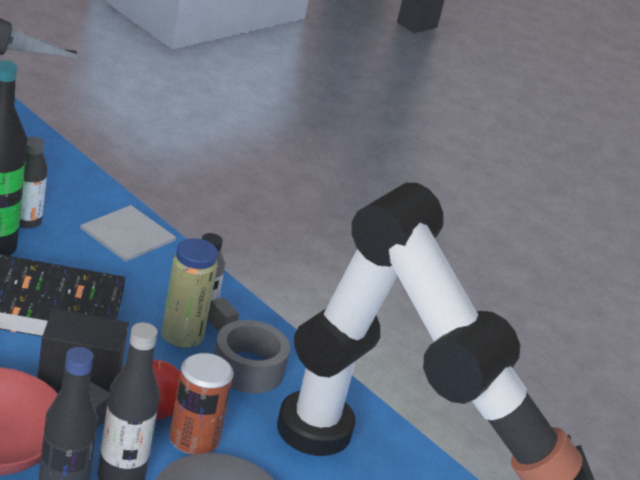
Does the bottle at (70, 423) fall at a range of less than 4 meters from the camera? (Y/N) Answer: Y
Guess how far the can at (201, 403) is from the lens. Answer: 1.86 meters
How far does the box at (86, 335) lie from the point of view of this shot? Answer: 1.92 meters
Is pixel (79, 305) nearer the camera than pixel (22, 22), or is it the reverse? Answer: pixel (79, 305)
